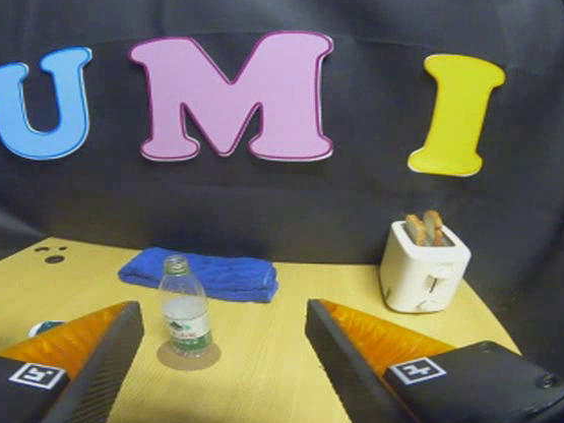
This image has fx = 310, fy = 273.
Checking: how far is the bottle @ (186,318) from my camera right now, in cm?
35.9
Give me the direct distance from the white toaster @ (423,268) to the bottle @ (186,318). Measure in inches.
15.8
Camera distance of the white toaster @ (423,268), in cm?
49.5
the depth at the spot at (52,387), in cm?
5.2
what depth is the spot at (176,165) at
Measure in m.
0.574
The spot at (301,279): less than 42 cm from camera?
Nope.
